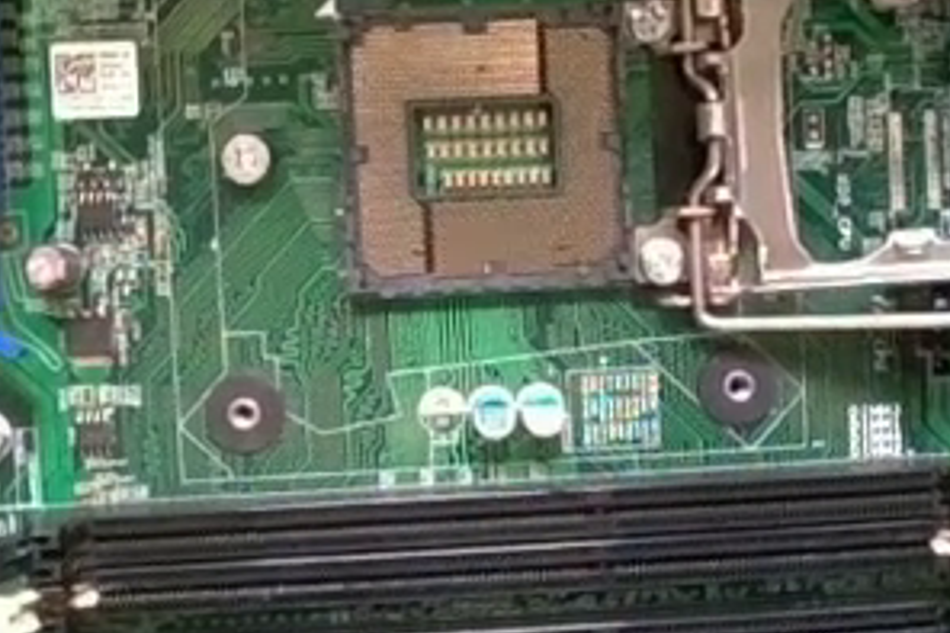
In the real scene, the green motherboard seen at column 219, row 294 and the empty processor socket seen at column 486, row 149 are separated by 0.045 m, point to point.
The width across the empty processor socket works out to 0.040 m.
